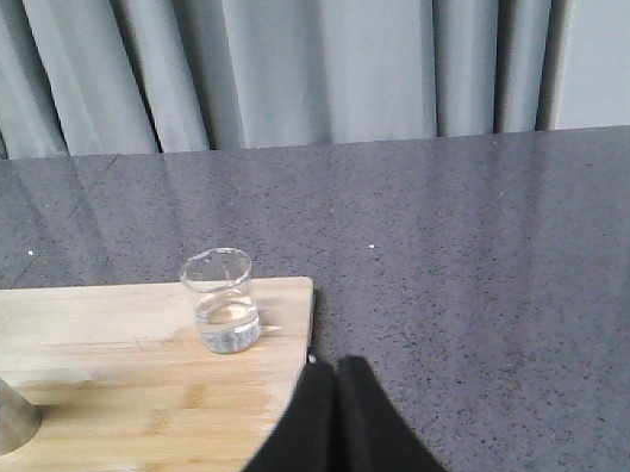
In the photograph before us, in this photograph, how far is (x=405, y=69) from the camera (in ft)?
2.283

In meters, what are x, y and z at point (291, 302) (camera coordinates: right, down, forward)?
(-0.019, 0.052, 0.458)

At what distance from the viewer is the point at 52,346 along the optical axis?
1.452 feet

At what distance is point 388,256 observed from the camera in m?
0.528

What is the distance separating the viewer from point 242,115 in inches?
29.12

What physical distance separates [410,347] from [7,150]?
2.100 feet

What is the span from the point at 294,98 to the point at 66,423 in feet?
1.561

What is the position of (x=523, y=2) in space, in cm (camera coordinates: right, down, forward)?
(23.2, -25.9, 64.9)

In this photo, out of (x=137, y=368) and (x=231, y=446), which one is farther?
(x=137, y=368)

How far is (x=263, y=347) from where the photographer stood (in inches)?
16.48

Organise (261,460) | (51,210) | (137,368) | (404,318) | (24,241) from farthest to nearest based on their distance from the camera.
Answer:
1. (51,210)
2. (24,241)
3. (404,318)
4. (137,368)
5. (261,460)

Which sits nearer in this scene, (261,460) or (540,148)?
(261,460)

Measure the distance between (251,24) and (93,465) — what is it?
1.649 ft

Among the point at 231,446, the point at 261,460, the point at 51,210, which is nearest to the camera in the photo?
the point at 261,460

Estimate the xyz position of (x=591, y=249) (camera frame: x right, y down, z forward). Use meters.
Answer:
(0.243, 0.012, 0.506)

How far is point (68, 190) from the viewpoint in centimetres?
70.5

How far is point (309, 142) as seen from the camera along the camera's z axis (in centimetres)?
76.5

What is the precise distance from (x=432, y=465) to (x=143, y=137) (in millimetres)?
752

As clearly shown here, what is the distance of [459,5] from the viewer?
653 mm

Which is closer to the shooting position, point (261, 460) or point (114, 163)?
point (261, 460)

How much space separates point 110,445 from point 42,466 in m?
0.038

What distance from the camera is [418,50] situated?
680mm

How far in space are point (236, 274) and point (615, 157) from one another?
47.8 centimetres
